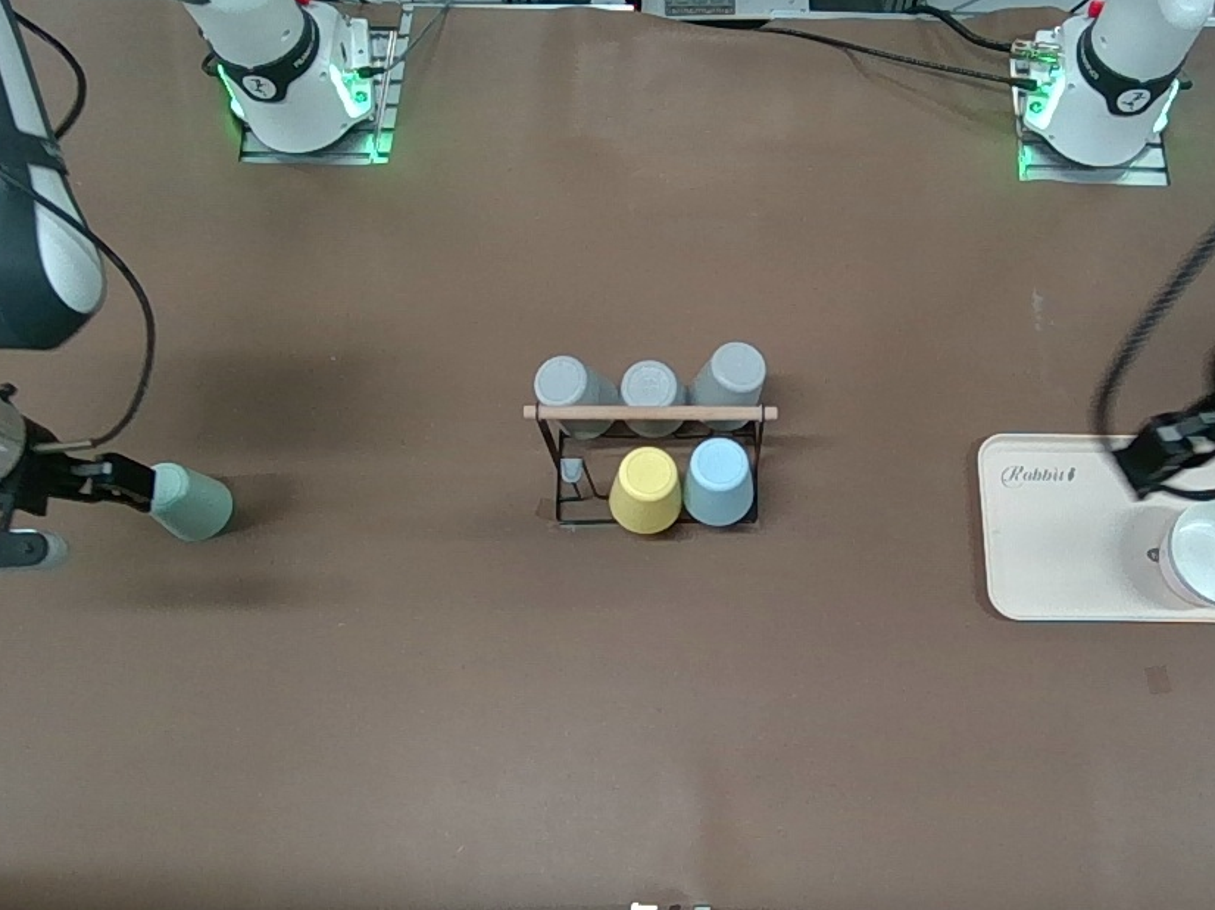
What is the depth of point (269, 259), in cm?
122.1
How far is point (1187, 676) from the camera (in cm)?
104.8
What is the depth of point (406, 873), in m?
0.984
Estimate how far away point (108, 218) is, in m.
1.242
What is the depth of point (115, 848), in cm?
98.9
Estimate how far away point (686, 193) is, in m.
1.234
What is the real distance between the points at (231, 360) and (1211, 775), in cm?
121.6
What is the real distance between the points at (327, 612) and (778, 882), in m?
0.570
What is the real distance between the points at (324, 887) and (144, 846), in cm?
19.5
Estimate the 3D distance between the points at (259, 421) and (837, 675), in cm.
74.1
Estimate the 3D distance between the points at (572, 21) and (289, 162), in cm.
43.2
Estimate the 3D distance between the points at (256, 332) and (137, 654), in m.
0.405
